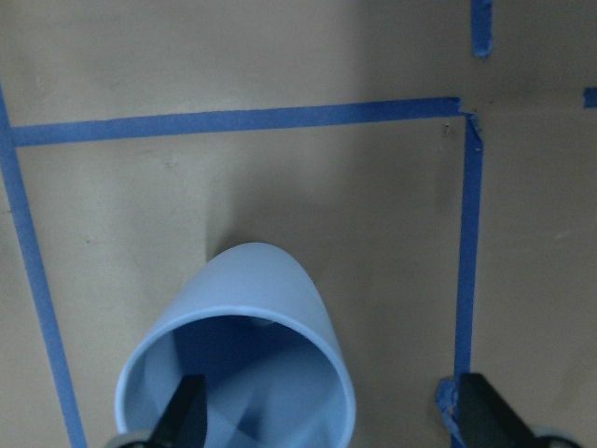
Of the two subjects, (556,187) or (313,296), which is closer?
(313,296)

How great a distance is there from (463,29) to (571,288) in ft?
0.516

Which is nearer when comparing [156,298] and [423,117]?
[423,117]

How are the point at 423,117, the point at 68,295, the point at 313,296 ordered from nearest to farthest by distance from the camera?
the point at 313,296
the point at 423,117
the point at 68,295

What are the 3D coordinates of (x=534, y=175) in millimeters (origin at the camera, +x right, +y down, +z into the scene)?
(123, -25, 227)

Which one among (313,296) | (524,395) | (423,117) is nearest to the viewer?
(313,296)

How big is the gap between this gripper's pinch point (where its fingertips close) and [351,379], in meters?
0.107

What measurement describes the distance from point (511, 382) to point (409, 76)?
7.61 inches

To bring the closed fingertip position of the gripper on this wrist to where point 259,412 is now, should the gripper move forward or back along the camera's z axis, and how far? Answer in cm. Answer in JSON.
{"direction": "forward", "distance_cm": 3.4}

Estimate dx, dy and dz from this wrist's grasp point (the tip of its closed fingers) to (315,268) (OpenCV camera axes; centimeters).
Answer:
(-0.5, -3.4, 7.8)

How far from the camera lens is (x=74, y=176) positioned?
0.220 m

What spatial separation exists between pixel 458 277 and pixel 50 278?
22.5 centimetres

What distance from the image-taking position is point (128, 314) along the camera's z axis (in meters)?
0.243

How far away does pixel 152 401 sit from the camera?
162 mm

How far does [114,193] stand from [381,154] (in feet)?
0.456

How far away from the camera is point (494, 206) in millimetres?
231

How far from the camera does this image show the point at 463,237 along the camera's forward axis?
9.28 inches

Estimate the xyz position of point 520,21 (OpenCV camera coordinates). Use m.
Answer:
(0.104, -0.096, 0.205)

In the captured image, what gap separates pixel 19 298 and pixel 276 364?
0.148 metres

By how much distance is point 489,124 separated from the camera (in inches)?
8.61

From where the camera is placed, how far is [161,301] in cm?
24.2

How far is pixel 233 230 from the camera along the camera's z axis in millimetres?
231

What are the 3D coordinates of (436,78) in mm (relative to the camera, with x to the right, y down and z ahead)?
(65, -71, 212)

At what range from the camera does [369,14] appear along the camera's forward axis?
0.203 metres

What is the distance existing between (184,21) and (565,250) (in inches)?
9.17

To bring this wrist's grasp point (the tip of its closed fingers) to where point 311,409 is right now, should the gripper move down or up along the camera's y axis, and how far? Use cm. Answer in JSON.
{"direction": "down", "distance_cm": 2.0}
